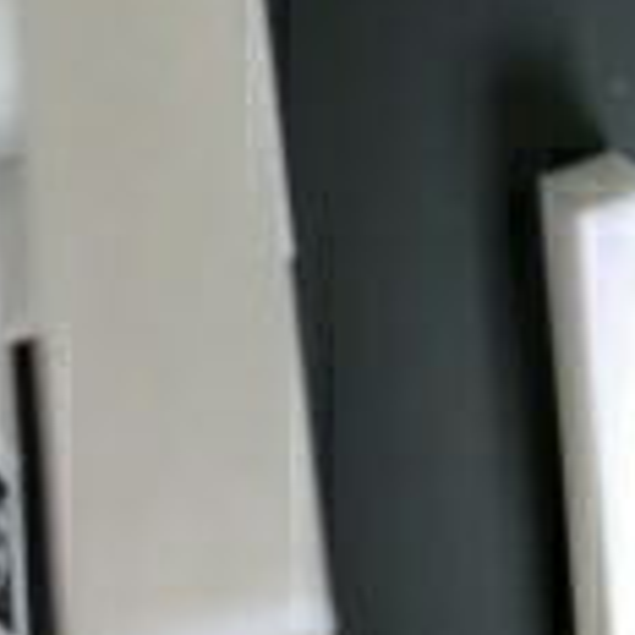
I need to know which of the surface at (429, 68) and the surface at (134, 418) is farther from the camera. the surface at (429, 68)
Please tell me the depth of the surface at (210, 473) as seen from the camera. 10 cm
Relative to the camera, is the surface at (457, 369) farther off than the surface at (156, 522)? yes
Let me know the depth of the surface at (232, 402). 11 cm
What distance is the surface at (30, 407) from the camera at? 23 cm
